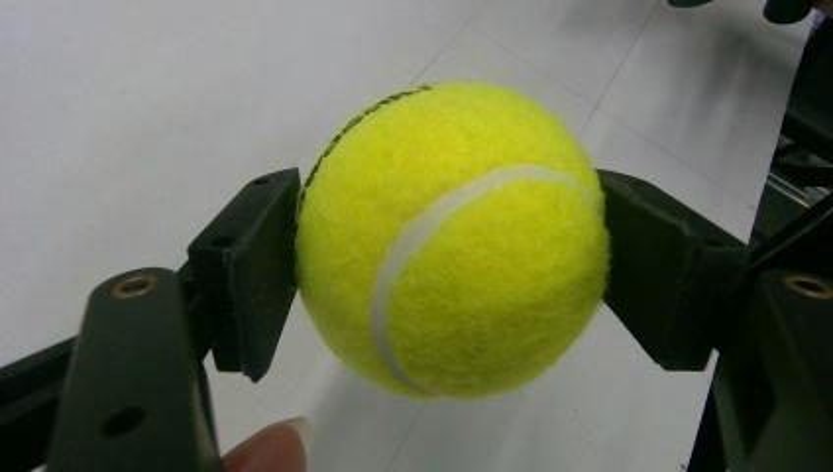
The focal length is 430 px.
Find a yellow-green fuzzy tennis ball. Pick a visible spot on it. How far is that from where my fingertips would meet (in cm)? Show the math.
Where the fingertips would meet: pixel (435, 217), depth ~ 10.8 cm
Yellow-green fuzzy tennis ball: pixel (452, 235), depth ~ 7.4 cm
Forward = object depth - fingertip depth = 7.4 - 10.8 = -3.4 cm
Right of the fingertips ~ 0.2 cm
Down from the fingertips ~ 0.4 cm
Straight-line distance = sqrt(forward**2 + right**2 + down**2) = sqrt((-3.4)**2 + 0.2**2 + 0.4**2) = 3.4 cm
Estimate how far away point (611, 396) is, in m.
0.188
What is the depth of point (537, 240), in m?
0.076
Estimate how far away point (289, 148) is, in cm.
20.2
